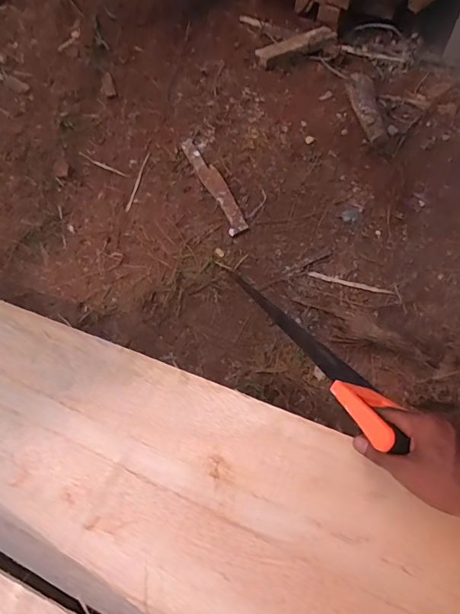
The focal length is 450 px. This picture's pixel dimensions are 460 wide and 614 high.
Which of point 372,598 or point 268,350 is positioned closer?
point 372,598

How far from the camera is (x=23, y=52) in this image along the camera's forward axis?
3.719 feet

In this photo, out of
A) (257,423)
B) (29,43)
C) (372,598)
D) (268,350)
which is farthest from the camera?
(29,43)

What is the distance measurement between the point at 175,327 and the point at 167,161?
0.384 meters

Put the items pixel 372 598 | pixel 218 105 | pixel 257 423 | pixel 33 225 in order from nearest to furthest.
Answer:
pixel 372 598
pixel 257 423
pixel 33 225
pixel 218 105

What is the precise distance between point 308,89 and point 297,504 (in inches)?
38.12

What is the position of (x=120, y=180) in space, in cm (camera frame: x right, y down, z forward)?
(-23.0, -26.7, 95.7)

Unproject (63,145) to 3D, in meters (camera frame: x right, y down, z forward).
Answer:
(-0.367, -0.357, 1.004)

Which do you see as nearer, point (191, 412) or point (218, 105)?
point (191, 412)

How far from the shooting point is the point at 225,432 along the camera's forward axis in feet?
1.650

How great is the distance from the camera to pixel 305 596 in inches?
16.77

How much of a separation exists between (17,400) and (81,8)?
109.0cm

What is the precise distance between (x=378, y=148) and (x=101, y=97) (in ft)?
2.086

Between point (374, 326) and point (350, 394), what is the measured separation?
33.9 cm

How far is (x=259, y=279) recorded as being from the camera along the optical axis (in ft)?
2.781

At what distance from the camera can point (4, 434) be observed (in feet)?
1.708

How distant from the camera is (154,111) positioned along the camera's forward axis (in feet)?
3.383

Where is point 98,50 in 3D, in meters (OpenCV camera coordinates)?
(-0.321, -0.626, 1.112)

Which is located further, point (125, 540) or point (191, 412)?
point (191, 412)

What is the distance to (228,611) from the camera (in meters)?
0.420

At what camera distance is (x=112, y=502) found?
1.556 feet

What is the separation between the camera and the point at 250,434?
0.501 m

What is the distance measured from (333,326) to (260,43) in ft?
2.638
